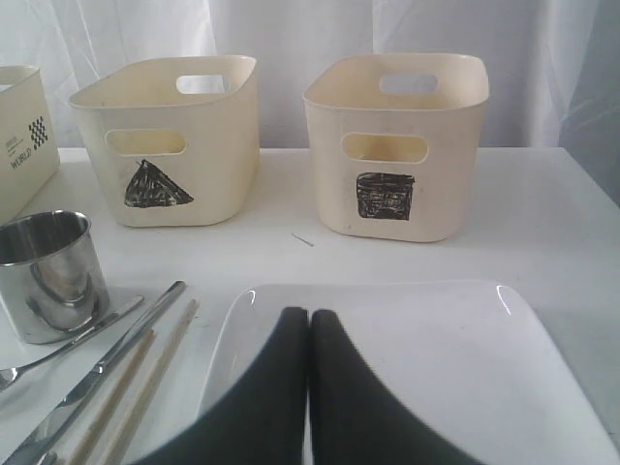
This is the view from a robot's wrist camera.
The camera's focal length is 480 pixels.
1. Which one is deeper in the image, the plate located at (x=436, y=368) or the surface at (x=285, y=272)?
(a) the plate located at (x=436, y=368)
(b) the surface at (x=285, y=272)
b
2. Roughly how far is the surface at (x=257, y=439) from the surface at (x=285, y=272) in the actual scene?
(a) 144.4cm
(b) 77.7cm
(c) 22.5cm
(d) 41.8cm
d
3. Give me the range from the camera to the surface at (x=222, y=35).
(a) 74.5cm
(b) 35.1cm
a
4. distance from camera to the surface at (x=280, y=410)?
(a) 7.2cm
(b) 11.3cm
a
